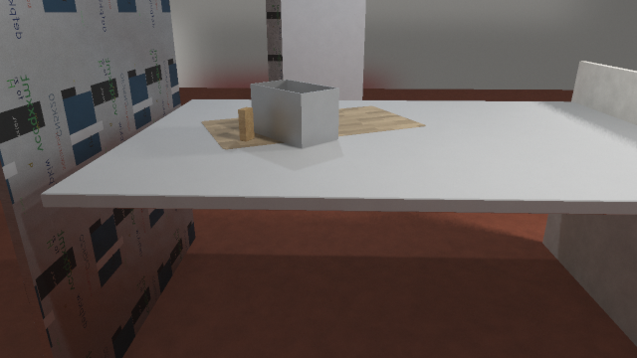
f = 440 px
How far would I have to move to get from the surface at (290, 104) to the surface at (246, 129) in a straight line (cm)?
14
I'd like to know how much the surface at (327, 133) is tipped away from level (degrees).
90
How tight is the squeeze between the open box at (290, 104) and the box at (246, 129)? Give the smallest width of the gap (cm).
3
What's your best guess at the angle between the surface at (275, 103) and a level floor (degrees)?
90
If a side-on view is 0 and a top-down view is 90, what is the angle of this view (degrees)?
21
